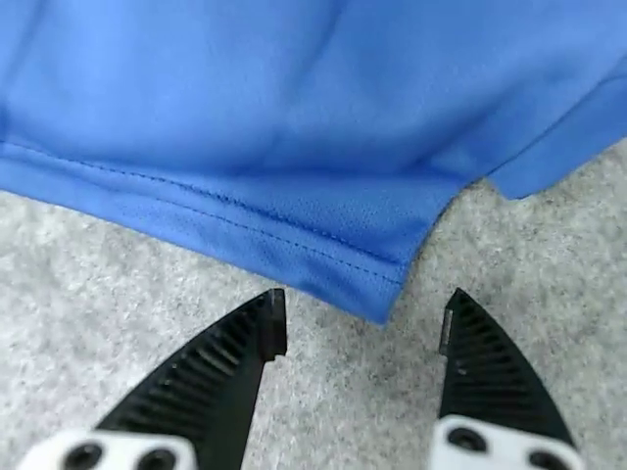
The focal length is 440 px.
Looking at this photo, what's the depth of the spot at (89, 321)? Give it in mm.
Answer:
That's 150 millimeters.
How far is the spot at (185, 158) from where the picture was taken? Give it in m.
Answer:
Looks like 0.139 meters.
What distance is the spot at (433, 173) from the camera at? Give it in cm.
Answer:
The camera is 14.1 centimeters from the spot at (433, 173).
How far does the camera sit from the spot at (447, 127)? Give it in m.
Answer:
The camera is 0.133 meters from the spot at (447, 127).
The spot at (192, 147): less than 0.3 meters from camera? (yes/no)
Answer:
yes
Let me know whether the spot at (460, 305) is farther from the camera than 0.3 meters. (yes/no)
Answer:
no
